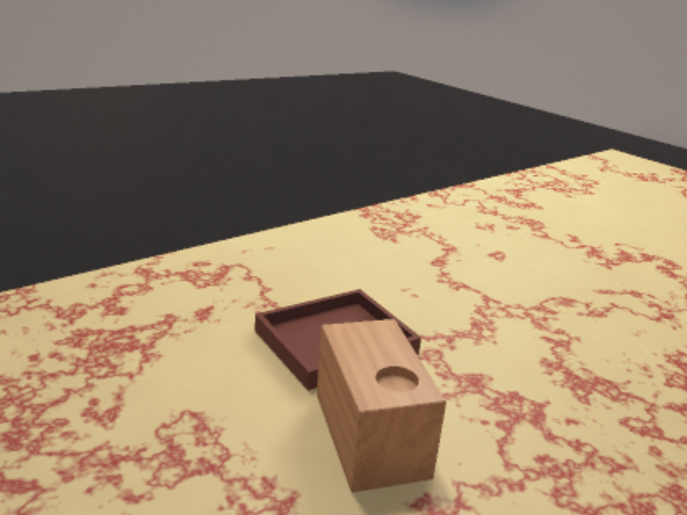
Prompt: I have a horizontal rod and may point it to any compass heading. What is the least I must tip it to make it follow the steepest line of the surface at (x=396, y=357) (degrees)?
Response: 0

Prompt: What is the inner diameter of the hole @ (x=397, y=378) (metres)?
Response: 0.02

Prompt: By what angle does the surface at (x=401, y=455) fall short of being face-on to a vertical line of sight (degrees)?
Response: 90

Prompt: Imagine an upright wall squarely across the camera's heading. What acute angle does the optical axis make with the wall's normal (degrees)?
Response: 25

